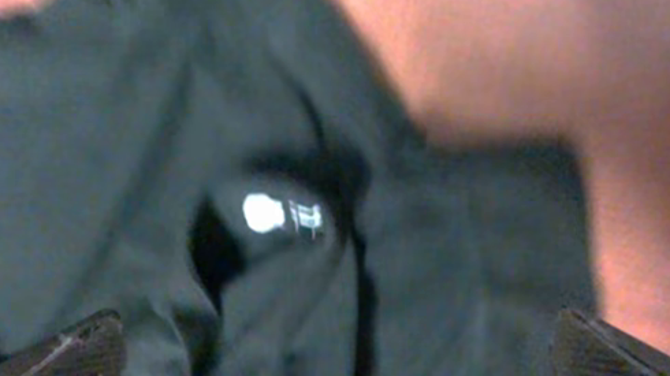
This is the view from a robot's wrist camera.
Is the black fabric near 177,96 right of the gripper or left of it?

Left.

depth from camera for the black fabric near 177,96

About 25.7 cm.

